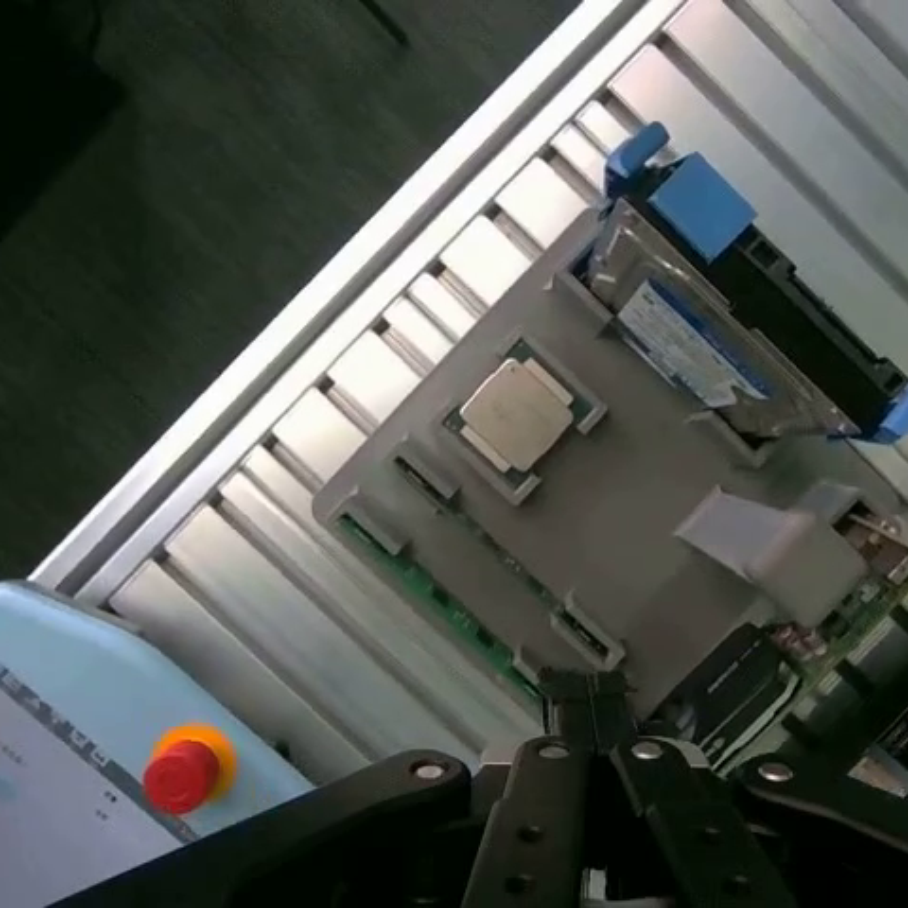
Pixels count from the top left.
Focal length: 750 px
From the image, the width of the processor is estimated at 4.4 cm.
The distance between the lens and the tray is 37.0 cm.
